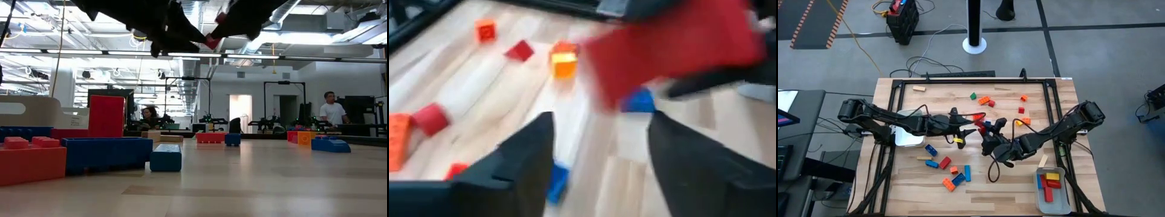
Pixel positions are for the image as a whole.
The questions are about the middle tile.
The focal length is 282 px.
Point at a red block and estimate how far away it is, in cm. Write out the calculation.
Location: (675, 36)
Edge pixels: (584, 69), (748, 14)
Span in pixels = sqrt((748 - 584)**2 + (69 - 14)**2) = 173 px
True span ~ 6.3 cm
Distance = focal length * true span / span in pixels = 282 * 6.3 / 173 = 10.3 cm
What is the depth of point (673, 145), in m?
0.082
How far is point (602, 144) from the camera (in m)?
0.339
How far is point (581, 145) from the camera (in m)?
0.336
